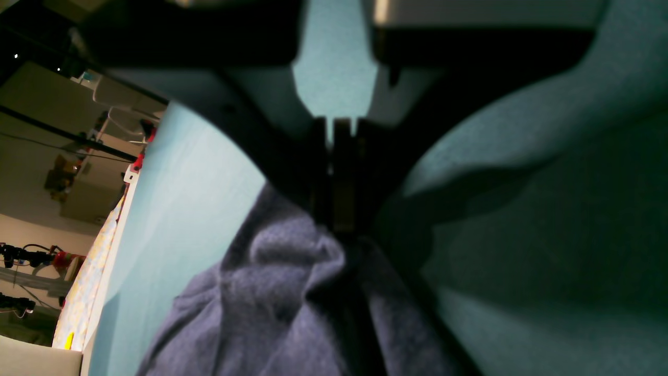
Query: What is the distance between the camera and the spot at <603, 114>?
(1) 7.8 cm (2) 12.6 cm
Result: (1)
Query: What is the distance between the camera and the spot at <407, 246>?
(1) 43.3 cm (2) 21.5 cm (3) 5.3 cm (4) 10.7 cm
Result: (4)
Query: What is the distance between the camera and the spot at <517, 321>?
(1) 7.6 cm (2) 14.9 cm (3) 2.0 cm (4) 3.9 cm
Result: (1)
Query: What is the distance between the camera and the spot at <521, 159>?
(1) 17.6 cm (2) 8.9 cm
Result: (2)
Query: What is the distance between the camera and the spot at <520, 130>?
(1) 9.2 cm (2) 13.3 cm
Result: (1)
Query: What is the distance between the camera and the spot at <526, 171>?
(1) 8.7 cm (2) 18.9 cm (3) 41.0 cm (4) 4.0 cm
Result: (1)
